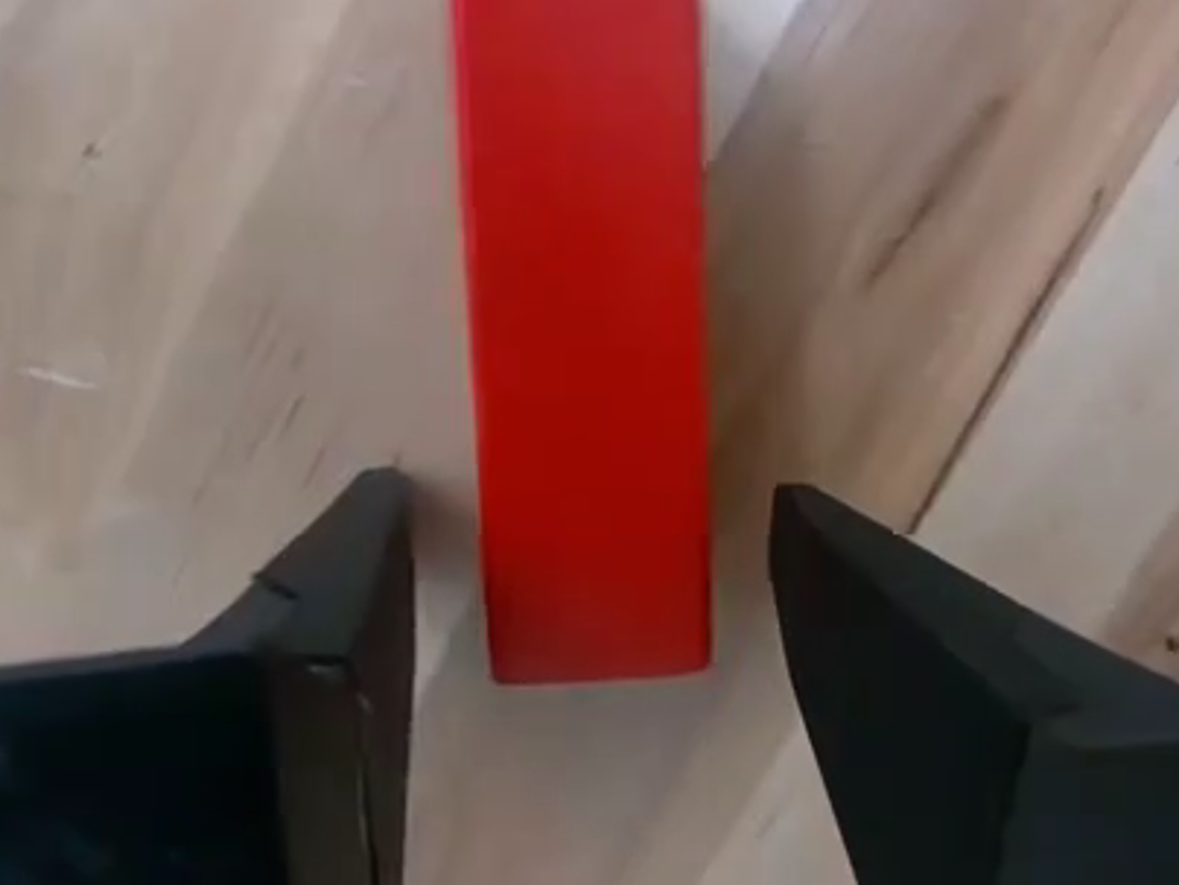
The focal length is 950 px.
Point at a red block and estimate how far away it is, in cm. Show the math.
Location: (576, 10)
Edges: (470, 313), (700, 309)
Span in the image = √((700 - 470)² + (313 - 309)²) = 230 px
True span ≈ 2.1 cm
Distance from the camera = focal length × true span / span in the image = 950 × 2.1 / 230 = 8.7 cm
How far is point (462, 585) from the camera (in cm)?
10.8
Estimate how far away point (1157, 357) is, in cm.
10.7
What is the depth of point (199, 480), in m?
0.105
